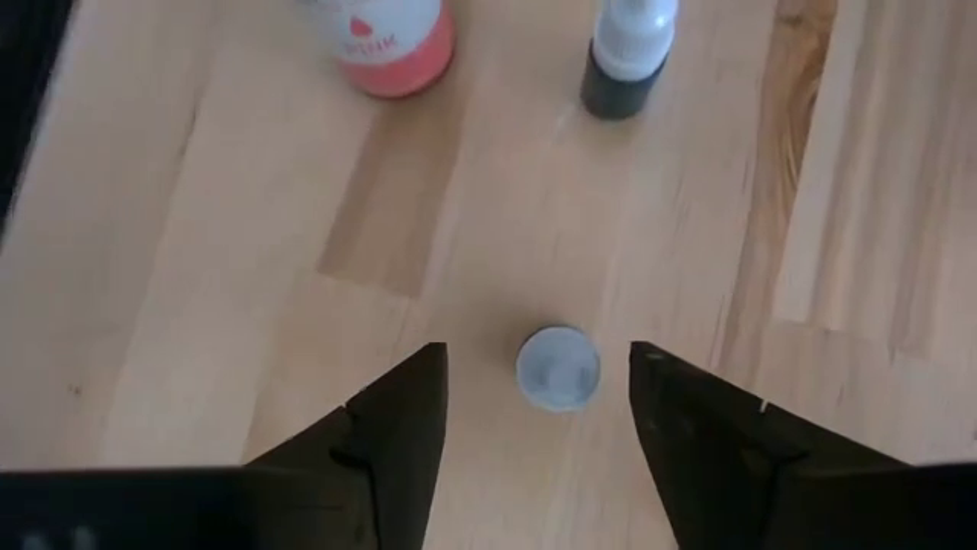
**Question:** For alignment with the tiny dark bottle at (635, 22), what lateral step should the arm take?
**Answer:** Right: 17 mm

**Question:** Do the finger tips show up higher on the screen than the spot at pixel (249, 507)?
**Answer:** Yes

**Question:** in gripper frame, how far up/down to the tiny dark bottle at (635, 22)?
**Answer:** Up: 69 mm

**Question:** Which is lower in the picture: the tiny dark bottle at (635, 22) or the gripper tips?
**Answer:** The gripper tips

